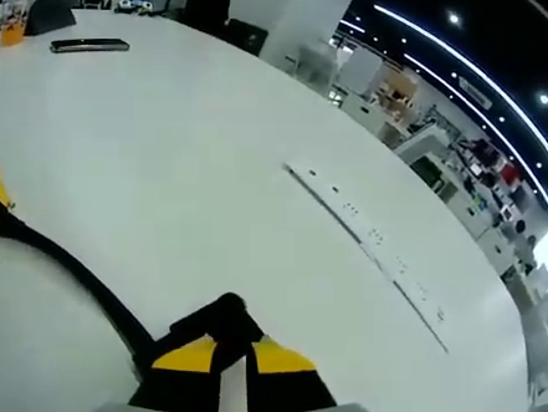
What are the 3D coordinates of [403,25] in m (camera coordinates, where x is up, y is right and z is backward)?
(3.439, 2.668, -3.729)

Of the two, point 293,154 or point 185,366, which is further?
point 293,154

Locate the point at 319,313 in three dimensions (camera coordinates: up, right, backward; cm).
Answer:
(-7.4, 3.4, -17.1)

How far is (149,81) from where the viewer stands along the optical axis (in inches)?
12.85

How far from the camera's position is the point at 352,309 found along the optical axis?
18.9cm

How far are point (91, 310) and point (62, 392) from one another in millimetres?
46

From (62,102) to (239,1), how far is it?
3.030m

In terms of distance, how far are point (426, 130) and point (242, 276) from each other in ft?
2.790

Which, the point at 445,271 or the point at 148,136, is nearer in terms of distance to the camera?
the point at 148,136

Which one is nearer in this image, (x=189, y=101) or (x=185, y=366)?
(x=185, y=366)

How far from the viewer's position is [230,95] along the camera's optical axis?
41.8cm

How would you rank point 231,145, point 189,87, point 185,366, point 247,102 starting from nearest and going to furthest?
1. point 185,366
2. point 231,145
3. point 189,87
4. point 247,102

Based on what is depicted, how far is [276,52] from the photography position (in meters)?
2.410

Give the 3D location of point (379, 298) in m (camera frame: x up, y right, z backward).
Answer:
(-0.082, 0.099, -0.217)

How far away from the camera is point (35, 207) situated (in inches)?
4.46

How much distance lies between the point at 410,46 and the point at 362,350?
19.348 feet

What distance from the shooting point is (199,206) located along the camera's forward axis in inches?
7.46

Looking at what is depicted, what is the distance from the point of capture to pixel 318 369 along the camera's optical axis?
0.138m

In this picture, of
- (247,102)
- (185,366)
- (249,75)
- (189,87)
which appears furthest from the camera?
(249,75)

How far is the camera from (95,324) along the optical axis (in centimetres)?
9.4

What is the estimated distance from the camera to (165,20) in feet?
3.717

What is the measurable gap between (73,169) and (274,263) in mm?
165

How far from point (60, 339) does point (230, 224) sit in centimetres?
13.8
